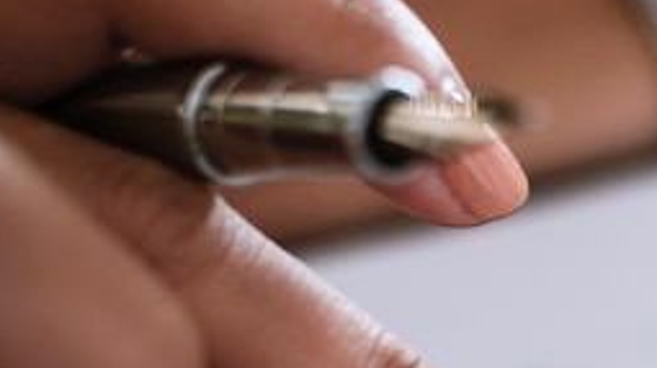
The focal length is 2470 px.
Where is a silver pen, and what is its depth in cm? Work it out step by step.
Position in the image: (279, 119)
Opposite edges: (47, 109), (521, 124)
Size in pixels = √((521 − 47)² + (124 − 109)²) = 474 px
Actual size ≈ 4.6 cm
Depth = focal length × actual size ÷ size in pixels = 2470 × 4.6 ÷ 474 = 24.0 cm
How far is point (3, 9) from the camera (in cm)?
25.8
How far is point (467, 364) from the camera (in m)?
0.358
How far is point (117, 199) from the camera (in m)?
0.253
